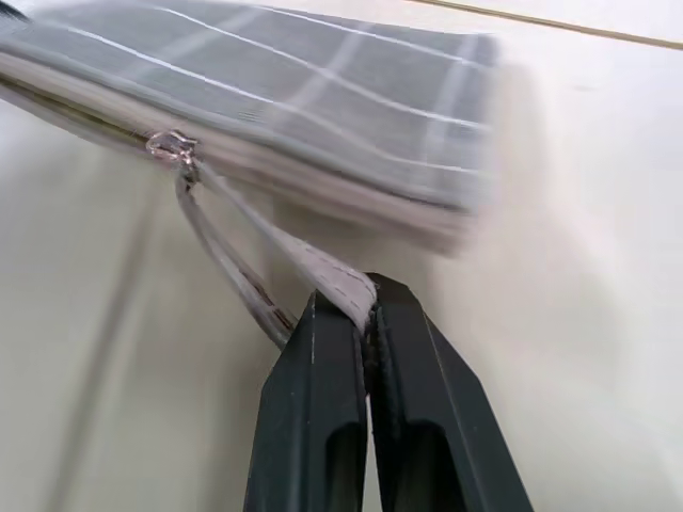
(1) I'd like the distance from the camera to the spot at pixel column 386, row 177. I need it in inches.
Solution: ~4.0 inches.
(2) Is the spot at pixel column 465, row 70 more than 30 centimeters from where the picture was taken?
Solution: No.
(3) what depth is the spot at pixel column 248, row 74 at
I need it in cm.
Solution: ~12.9 centimeters.
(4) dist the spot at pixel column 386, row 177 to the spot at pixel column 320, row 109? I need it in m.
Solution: ~0.035 meters.
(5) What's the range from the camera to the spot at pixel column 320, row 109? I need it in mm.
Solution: ~121 millimeters.
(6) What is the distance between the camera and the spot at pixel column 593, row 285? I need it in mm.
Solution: ~122 millimeters.
